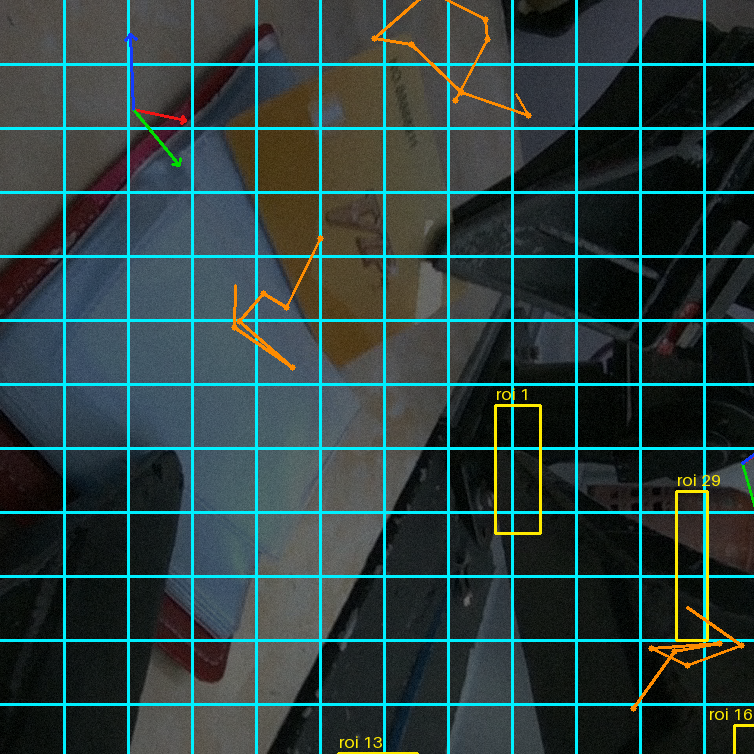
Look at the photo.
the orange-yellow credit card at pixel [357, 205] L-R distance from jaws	right: 0.006 m
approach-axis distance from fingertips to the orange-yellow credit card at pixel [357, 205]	0.077 m
